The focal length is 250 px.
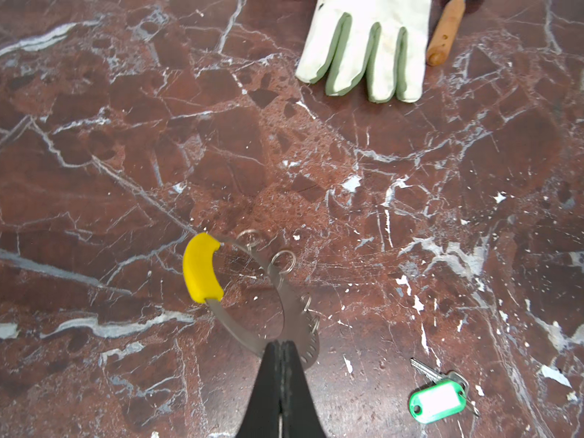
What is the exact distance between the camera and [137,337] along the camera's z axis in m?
0.205

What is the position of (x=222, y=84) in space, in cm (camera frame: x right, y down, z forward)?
(-7.7, -13.7, 26.5)

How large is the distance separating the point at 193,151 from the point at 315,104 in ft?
0.454

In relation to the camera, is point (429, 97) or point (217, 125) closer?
point (217, 125)

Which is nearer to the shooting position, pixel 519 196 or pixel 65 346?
pixel 65 346

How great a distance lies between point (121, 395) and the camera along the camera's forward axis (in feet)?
0.639

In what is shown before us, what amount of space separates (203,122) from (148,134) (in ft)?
0.185

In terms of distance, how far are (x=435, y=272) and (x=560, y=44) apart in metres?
0.330

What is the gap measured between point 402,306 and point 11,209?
0.373 meters

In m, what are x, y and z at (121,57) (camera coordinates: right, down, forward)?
(-0.188, -0.167, 0.261)

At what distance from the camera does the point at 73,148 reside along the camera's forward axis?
9.24 inches

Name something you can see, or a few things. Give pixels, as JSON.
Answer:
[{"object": "keyring", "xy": [296, 315]}, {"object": "yellow sleeve", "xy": [202, 267]}]

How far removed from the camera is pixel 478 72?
301 millimetres

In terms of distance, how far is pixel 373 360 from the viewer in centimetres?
22.1

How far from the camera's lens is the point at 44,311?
20.2cm

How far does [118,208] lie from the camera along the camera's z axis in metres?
0.226

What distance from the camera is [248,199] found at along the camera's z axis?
0.241 metres

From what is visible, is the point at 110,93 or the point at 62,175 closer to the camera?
the point at 62,175
